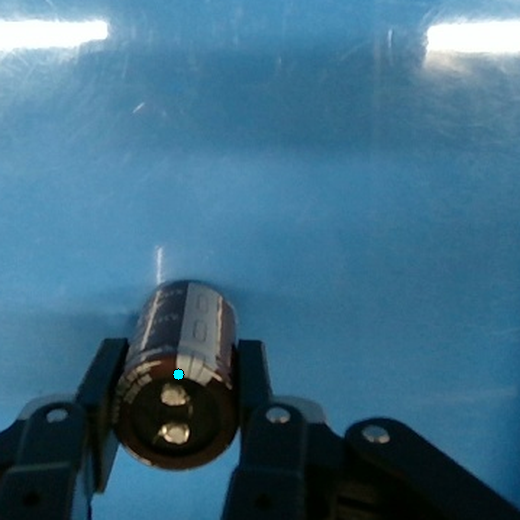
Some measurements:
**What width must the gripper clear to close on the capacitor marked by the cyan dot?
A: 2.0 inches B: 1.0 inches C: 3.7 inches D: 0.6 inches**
B: 1.0 inches

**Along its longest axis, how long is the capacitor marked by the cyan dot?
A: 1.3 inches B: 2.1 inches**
B: 2.1 inches

